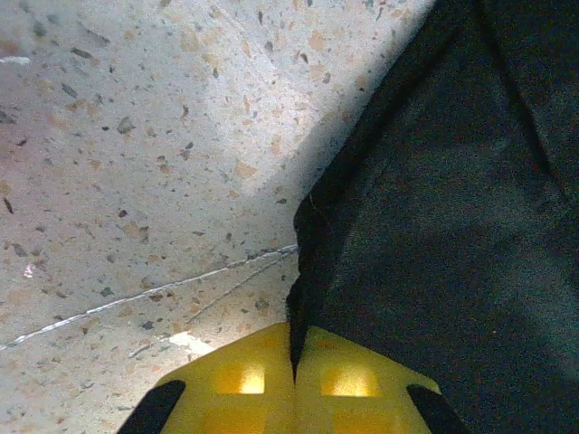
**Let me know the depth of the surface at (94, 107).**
0.070 metres

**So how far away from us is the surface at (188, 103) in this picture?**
0.077 metres

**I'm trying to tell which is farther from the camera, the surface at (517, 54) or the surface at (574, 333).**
The surface at (574, 333)

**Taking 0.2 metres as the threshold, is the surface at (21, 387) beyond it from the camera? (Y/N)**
N

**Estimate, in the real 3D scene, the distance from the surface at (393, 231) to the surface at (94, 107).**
0.087 metres

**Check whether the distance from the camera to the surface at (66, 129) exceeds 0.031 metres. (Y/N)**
Y

